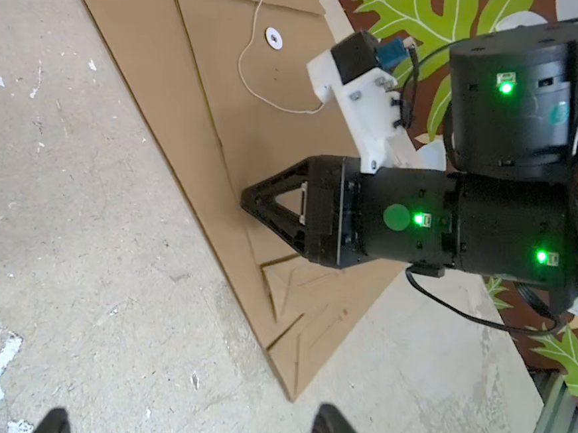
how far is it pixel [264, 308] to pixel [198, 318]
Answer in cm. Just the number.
6.1
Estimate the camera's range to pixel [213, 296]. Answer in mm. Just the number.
325
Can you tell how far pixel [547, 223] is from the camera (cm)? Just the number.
24.6
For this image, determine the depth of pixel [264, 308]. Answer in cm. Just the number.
35.3
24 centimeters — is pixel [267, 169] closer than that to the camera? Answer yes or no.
no
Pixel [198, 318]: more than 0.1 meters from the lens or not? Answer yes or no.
yes
